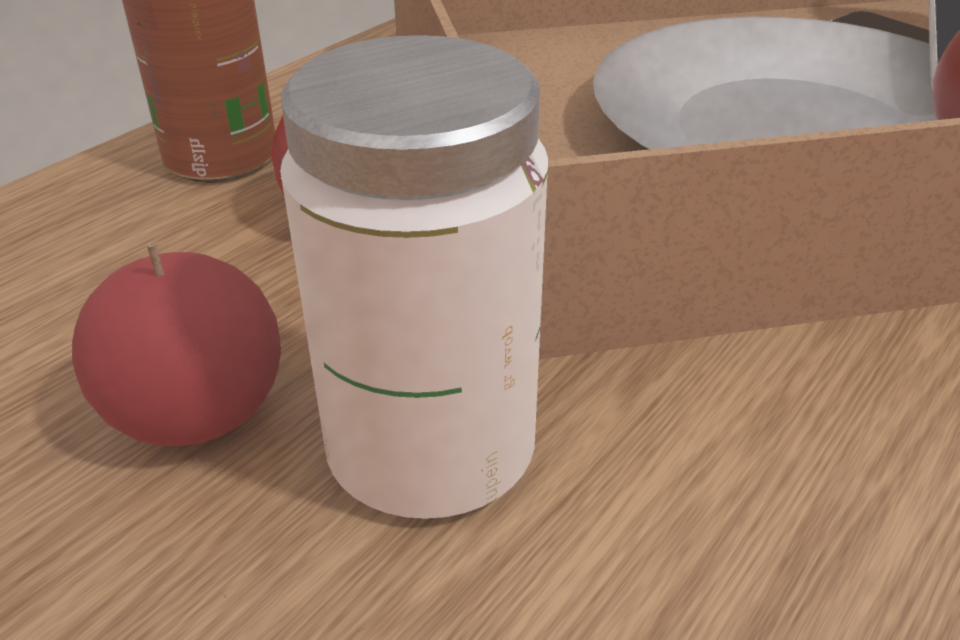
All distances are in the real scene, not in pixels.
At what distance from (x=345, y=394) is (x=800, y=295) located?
17.4 centimetres

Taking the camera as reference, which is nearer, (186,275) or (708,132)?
(186,275)

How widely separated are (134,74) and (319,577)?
7.054 ft

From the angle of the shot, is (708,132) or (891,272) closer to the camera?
(891,272)

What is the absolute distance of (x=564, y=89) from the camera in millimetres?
479

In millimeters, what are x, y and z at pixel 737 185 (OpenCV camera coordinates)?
(81, -42, 283)

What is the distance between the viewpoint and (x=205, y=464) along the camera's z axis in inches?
10.80

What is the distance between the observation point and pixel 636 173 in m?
0.27

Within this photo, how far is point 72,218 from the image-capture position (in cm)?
38.6

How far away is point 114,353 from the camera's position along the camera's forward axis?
0.806 feet

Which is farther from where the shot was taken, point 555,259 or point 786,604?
point 555,259

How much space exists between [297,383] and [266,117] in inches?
6.21

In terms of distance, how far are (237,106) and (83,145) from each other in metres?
1.65

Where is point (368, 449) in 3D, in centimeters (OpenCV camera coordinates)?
(-2.9, 3.4, 23.8)

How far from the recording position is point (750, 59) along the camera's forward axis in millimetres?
486

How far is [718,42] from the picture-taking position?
1.608 ft

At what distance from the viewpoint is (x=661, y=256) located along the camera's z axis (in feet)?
0.97

